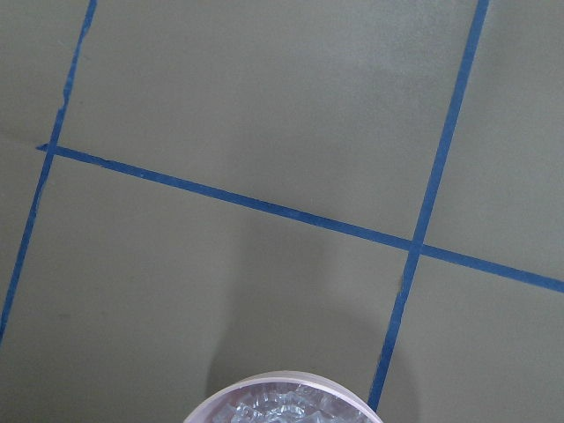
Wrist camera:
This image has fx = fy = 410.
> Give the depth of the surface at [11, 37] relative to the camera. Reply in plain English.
Relative to the camera, the surface at [11, 37] sits at a depth of 46.9cm.
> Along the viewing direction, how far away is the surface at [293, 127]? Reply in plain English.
The camera sees the surface at [293, 127] at a depth of 41.2cm.
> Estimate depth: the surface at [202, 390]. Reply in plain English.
The surface at [202, 390] is at a depth of 41.6cm.
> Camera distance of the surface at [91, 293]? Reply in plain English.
The depth of the surface at [91, 293] is 44.0cm.
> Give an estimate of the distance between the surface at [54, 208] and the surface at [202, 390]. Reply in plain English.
The segment joining the surface at [54, 208] and the surface at [202, 390] has a length of 25.5cm.
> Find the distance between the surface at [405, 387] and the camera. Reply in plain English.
The z-distance from the camera to the surface at [405, 387] is 38.5cm.
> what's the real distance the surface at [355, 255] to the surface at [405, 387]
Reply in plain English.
The straight-line distance between the surface at [355, 255] and the surface at [405, 387] is 13.2cm.
